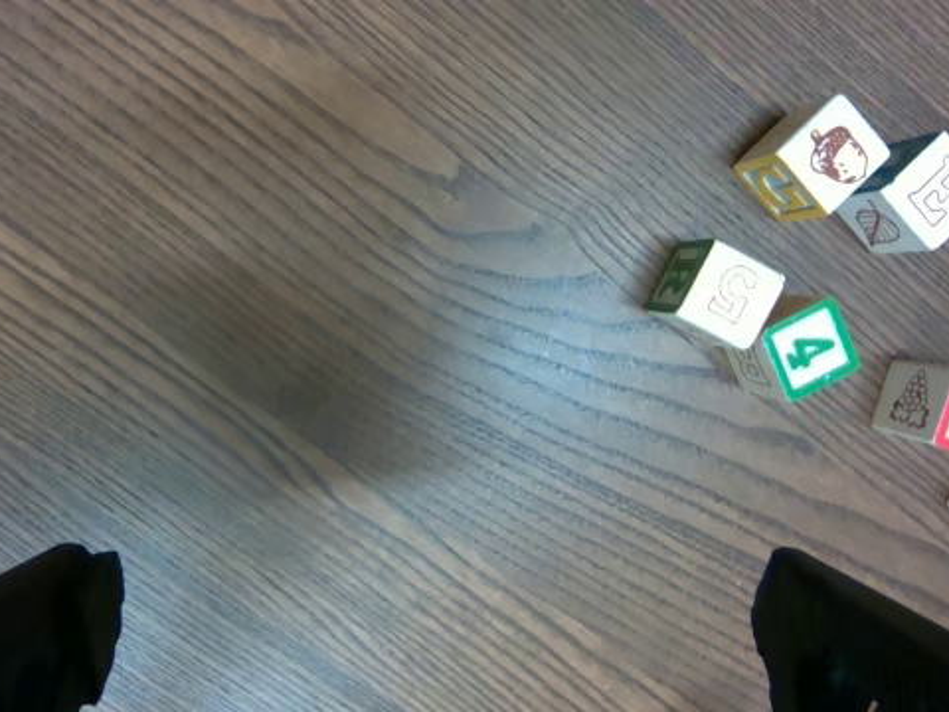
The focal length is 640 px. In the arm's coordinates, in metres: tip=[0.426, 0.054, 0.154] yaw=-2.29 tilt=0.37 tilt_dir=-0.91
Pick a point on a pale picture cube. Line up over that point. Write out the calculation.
Pale picture cube: pixel (918, 198)
Where the gripper would land: (379, 407)
Offset right in the picture ≈ 0.189 m
Offset up in the picture ≈ 0.082 m
Picture right, in the arm's axes = (cos(yaw), sin(yaw)) = (cos(-2.29), sin(-2.29)) = (-0.659, -0.752)
Picture up, in the arm's axes = (-sin(yaw), cos(yaw)) = (0.752, -0.659)
Move = offset right × picture right + offset up × picture up = 0.189 × (-0.659, -0.752) + 0.082 × (0.752, -0.659) = (-0.063, -0.196) m
Goal = tip + move = (0.426, 0.054) + (-0.063, -0.196) = (0.363, -0.142) m
Distance to move = √((-0.063)² + (-0.196)²) = 0.206 m
Lined up before moving (within 0.02 m)? 0.206 ≥ 0.02, so no
